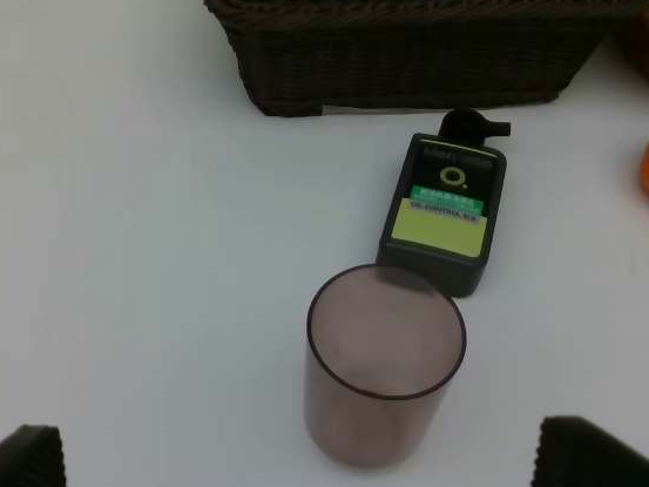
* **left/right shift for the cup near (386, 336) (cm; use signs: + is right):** 5
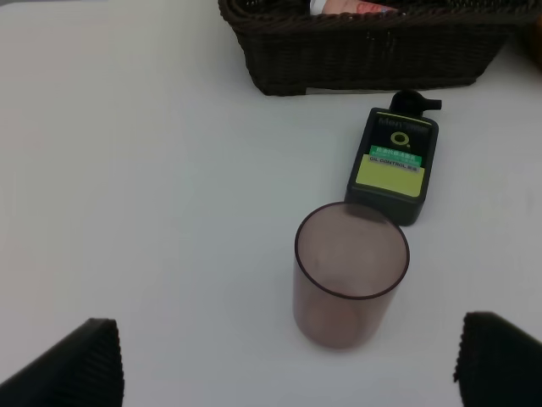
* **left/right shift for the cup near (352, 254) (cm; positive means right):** 5
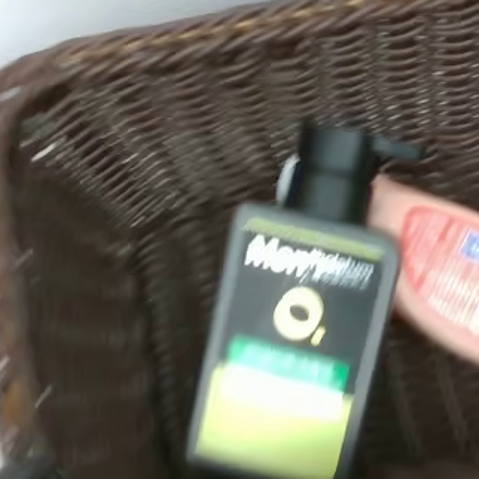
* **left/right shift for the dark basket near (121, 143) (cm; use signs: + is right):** -8
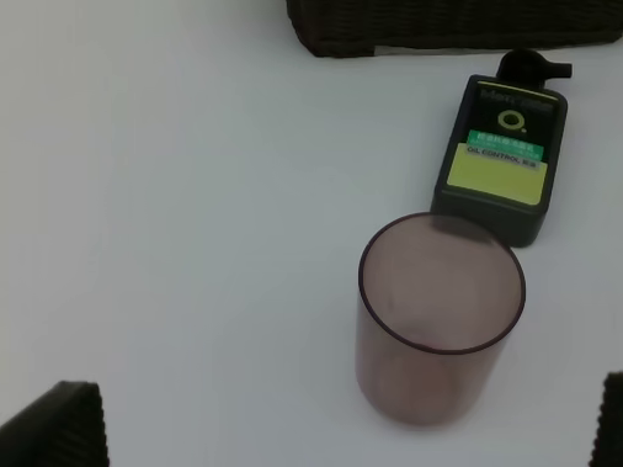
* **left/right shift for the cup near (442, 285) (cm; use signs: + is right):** 5
